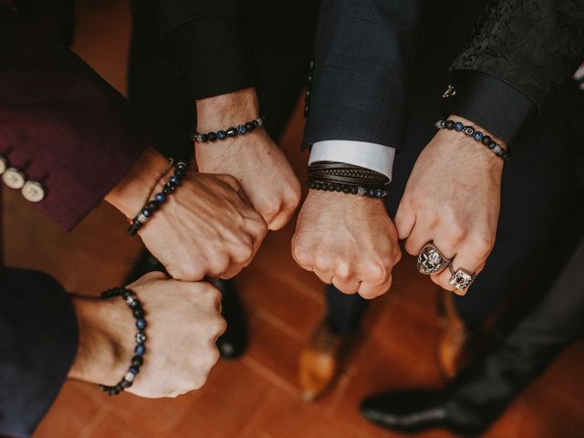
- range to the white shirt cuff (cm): 59
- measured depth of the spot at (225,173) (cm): 60
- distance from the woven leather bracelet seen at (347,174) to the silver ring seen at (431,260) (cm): 10
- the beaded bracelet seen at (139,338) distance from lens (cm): 53
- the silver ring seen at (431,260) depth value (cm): 58
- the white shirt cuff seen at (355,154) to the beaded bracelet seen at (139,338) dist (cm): 23
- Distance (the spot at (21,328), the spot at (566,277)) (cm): 49
